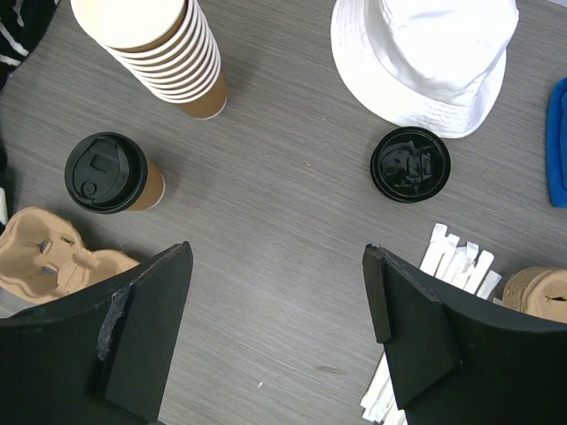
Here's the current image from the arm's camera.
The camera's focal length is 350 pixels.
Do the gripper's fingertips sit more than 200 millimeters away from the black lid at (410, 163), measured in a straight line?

yep

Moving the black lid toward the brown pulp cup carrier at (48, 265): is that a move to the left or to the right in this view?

left

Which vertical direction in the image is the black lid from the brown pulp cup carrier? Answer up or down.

up

